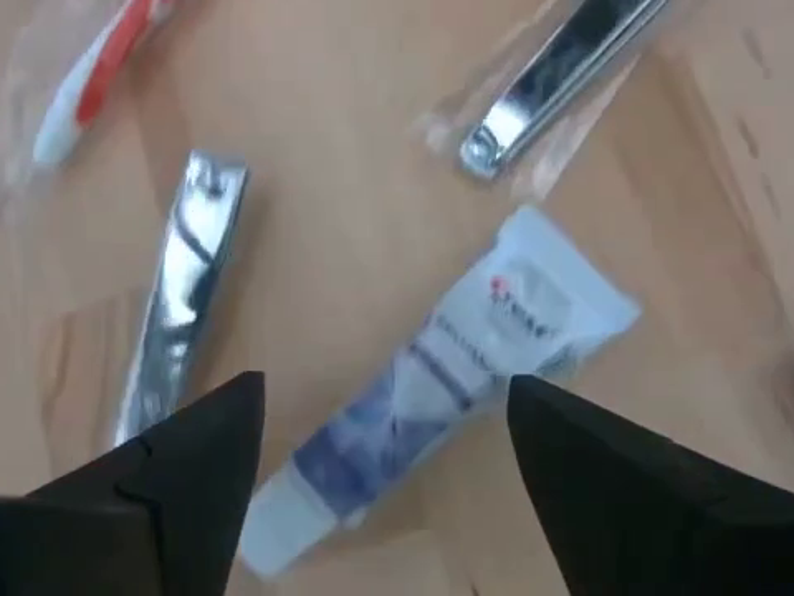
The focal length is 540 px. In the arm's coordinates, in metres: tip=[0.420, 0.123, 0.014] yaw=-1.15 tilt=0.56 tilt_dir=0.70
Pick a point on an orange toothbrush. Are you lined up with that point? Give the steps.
Orange toothbrush: at (88, 83)
Where the gripper would land: (399, 390)
Offset right in the picture ~ -0.087 m
Offset up in the picture ~ 0.085 m
Picture right, in the arm's axes = (cos(yaw), sin(yaw)) = (cos(-1.15), sin(-1.15)) = (0.408, -0.913)
Picture up, in the arm's axes = (-sin(yaw), cos(yaw)) = (0.913, 0.408)
Move = offset right * picture right + offset up * picture up = -0.087 * (0.408, -0.913) + 0.085 * (0.913, 0.408) = (0.042, 0.114) m
New position = tip + move = (0.420, 0.123) + (0.042, 0.114) = (0.462, 0.237) m
Distance to move = sqrt(0.042**2 + 0.114**2) = 0.121 m
Lined up (within 0.02 m)? 0.121 >= 0.02, so no
